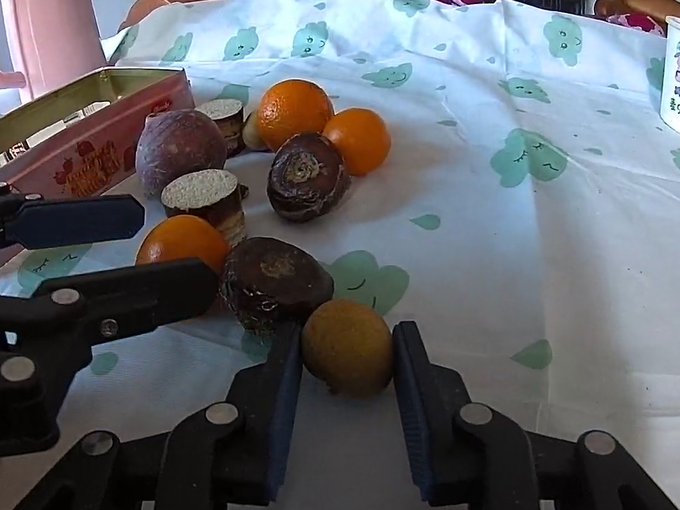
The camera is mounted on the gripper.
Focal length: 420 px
If a robot mixed up left and right and fetched what it thought was the left one of the small brown-green fruit at x=347, y=355 and the pink kettle in this image, which would it bring, the pink kettle or the small brown-green fruit at x=347, y=355?
the small brown-green fruit
In 'the small brown-green fruit at x=347, y=355 is ___ the camera than the pink kettle', which phrase, closer to or farther from, would make the sentence wrong?
farther from
Plotting raw top-origin pixel (x, y) centers on a standard y-up chart, which point sits nearer the chart's bottom, the small brown-green fruit at x=347, y=355 or the pink kettle?
the pink kettle
For the small brown-green fruit at x=347, y=355 and the pink kettle to be equally far from the camera by moving only the small brown-green fruit at x=347, y=355, should the small brown-green fruit at x=347, y=355 go toward the camera or away from the camera?
away from the camera
If someone looked at this image through the back of the sheet, on which side of the pink kettle would they see the small brown-green fruit at x=347, y=355, right or left?
left
